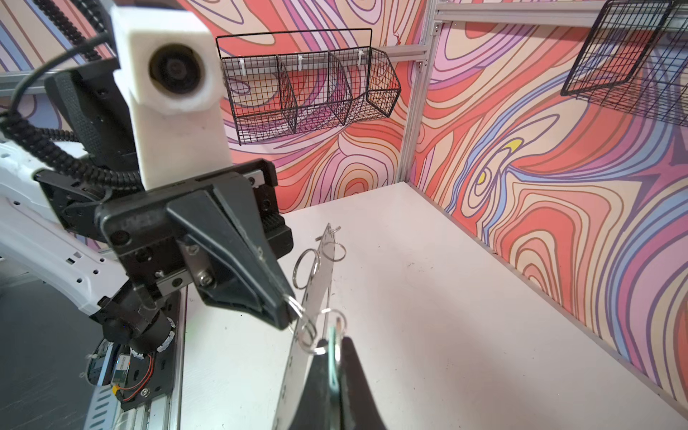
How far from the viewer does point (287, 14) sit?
0.52 m

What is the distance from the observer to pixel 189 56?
101mm

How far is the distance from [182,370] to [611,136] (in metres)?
0.82

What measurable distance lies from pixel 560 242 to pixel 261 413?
2.106ft

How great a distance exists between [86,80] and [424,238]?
664 millimetres

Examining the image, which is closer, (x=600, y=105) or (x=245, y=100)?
(x=600, y=105)

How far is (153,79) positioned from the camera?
0.10 meters

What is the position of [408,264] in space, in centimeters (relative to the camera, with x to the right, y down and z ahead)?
(18.9, 11.5, 58.3)

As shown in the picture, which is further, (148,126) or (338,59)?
(338,59)

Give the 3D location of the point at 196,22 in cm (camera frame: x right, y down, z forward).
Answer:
(-5.5, -7.4, 9.8)

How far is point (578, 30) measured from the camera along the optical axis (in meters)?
0.41

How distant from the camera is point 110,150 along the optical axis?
0.17 metres

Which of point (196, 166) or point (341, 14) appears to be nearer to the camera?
point (196, 166)

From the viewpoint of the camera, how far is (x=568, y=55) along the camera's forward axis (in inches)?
17.00

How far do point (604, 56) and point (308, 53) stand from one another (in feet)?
1.74

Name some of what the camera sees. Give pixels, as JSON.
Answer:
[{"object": "keyring", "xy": [296, 273]}]

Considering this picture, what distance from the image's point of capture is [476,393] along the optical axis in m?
0.38

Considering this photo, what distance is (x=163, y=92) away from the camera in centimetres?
10.4
